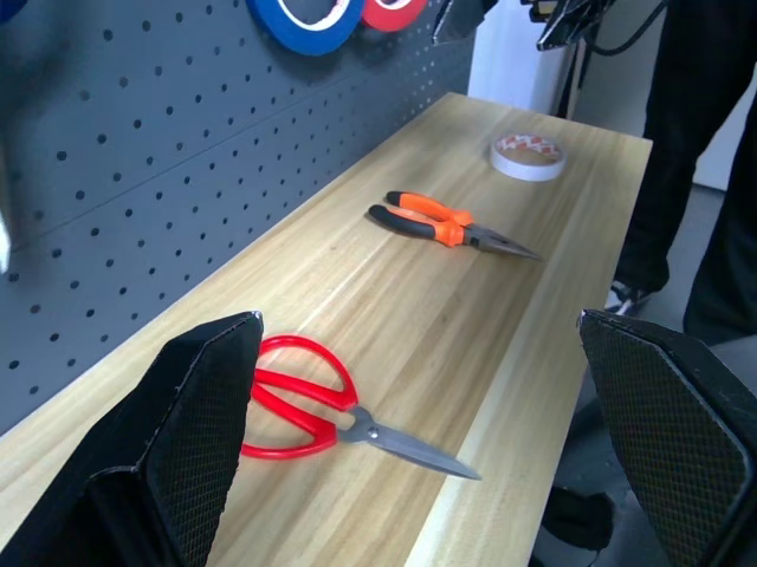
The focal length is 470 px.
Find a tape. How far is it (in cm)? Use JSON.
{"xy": [524, 156], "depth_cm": 52.2}
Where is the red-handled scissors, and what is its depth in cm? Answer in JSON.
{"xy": [385, 437], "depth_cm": 27.5}
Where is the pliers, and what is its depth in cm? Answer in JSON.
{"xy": [421, 217], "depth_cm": 44.4}
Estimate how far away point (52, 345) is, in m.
0.284
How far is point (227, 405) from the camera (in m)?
0.081
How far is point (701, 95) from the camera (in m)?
0.851
